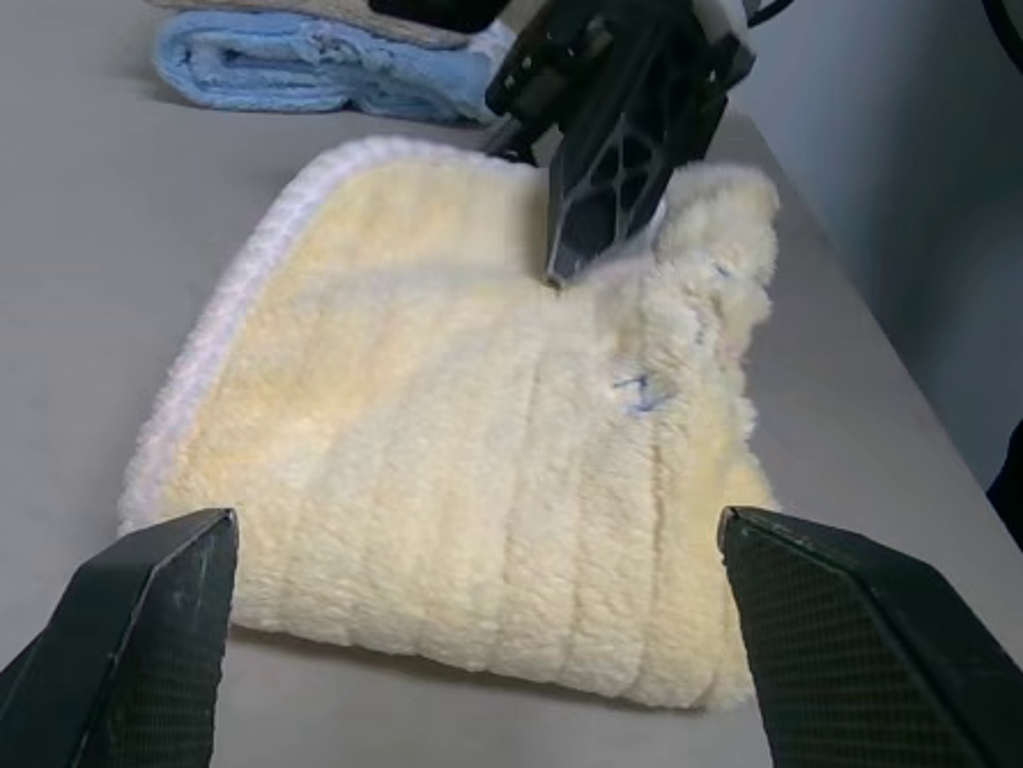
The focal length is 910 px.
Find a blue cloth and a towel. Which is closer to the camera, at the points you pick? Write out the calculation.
Blue cloth: pixel (233, 60), depth ≈ 41.6 cm
Towel: pixel (477, 463), depth ≈ 16.9 cm
Compare the depths: 16.9 < 41.6
Closer: towel
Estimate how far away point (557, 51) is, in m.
0.259
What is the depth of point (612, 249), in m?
0.223
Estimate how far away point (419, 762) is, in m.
0.154
